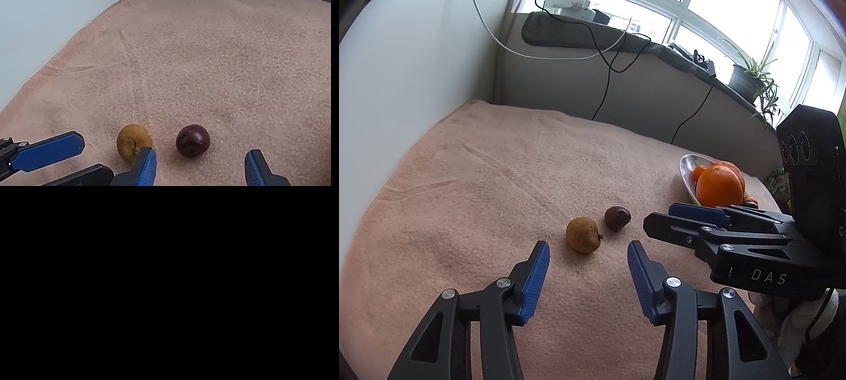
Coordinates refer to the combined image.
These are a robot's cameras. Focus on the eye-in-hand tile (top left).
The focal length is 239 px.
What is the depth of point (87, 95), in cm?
23.5
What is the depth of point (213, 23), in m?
0.257
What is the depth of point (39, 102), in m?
0.247
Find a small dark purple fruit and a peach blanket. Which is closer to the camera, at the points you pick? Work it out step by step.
Small dark purple fruit: at (192, 140), depth ≈ 15.7 cm
Peach blanket: at (235, 51), depth ≈ 22.3 cm
Comparison: 15.7 < 22.3
Closer to the camera: small dark purple fruit
